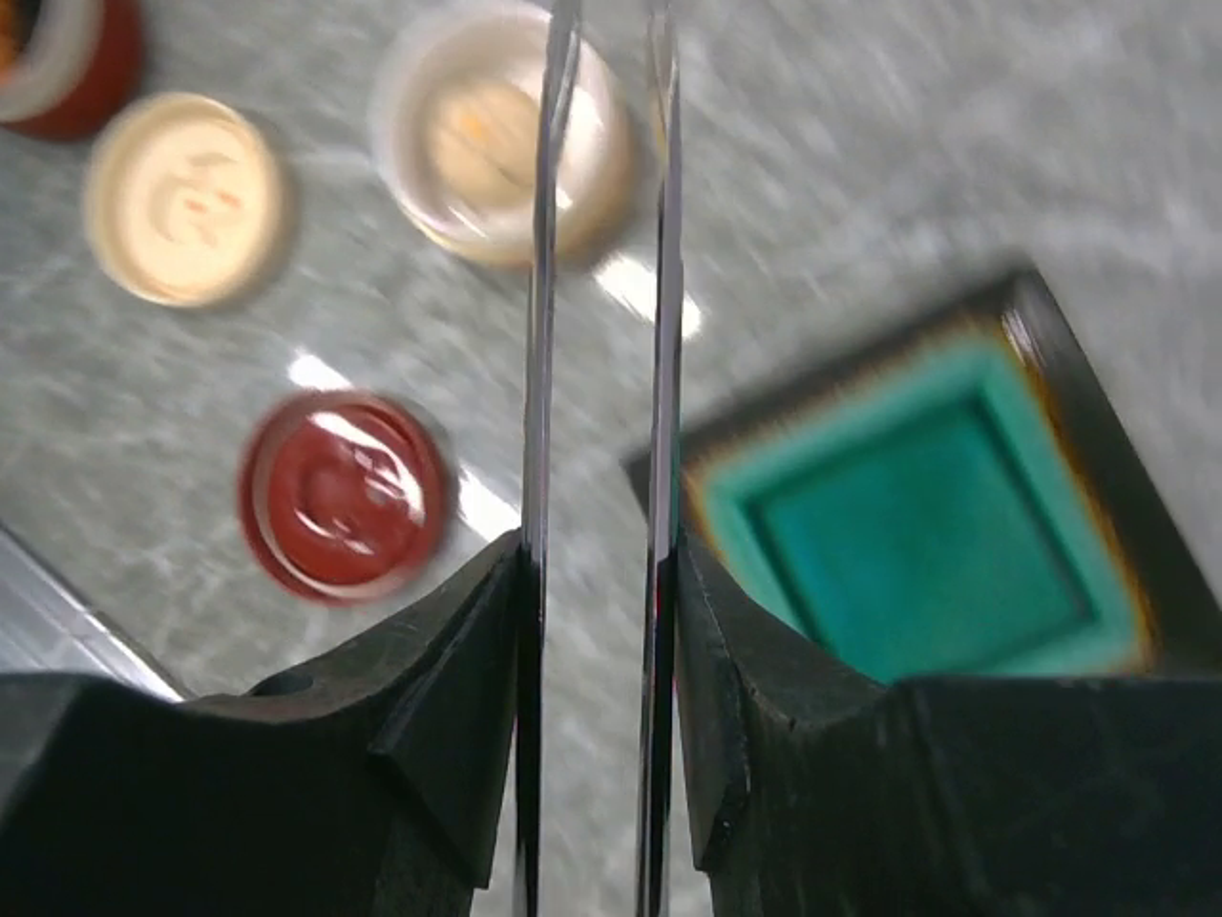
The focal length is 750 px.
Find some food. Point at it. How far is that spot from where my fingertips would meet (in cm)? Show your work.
Where the fingertips would meet: at (597, 548), depth: about 14.9 cm
Food: at (485, 123), depth: about 35.0 cm
Ahead = object depth - fingertip depth = 35.0 - 14.9 = 20.1 cm
Right of the fingertips: about -6.0 cm
Down from the fingertips: about -17.4 cm
Distance = sqrt(ahead^2 + right^2 + down^2) = sqrt(20.1^2 + (-6.0)^2 + (-17.4)^2) = 27.3 cm
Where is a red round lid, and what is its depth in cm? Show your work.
Position in the image: (340, 486)
Edges: (343, 392), (343, 602)
Size in the image = 602 - 392 = 210 px
Real size: about 11.4 cm
Depth = focal length * real size / size in the image = 750 * 11.4 / 210 = 40.7 cm
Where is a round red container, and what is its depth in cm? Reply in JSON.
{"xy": [73, 77], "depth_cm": 40.4}
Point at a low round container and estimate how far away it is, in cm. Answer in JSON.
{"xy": [493, 42], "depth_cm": 35.5}
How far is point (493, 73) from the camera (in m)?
0.365
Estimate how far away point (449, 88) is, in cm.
36.4
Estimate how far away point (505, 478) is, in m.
0.399
